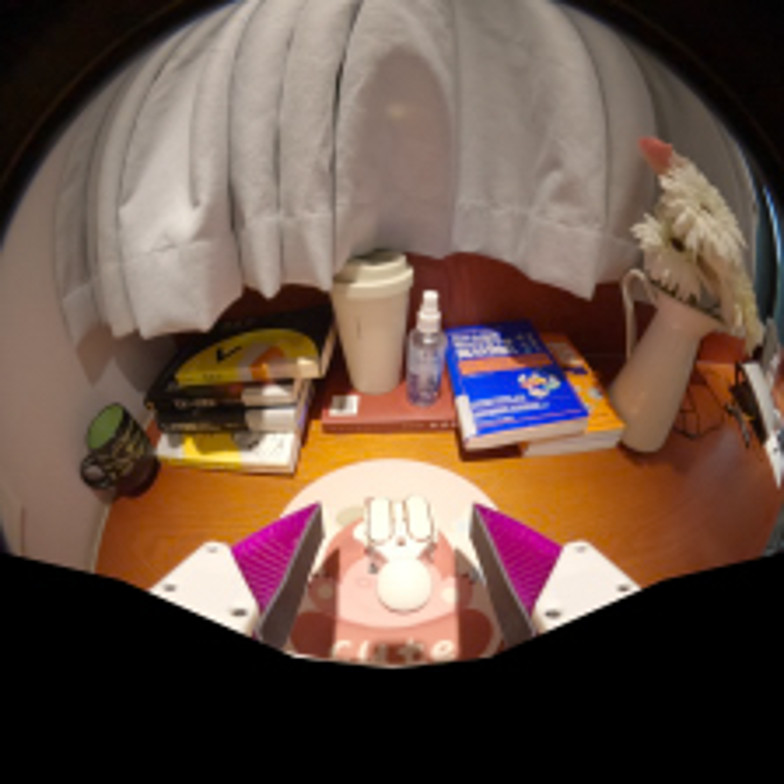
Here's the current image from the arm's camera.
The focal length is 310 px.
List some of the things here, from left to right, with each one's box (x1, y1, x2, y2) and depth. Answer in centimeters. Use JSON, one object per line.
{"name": "black and yellow book", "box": [147, 304, 336, 410], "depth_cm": 34.8}
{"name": "red book", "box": [322, 354, 458, 434], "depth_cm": 36.7}
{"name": "white travel cup", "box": [332, 252, 413, 396], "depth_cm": 27.9}
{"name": "white round object", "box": [378, 560, 430, 612], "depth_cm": 20.0}
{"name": "clear spray bottle", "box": [406, 290, 444, 406], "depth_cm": 31.1}
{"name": "blue book", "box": [444, 318, 588, 452], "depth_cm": 34.3}
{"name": "orange book", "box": [522, 332, 626, 455], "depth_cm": 30.5}

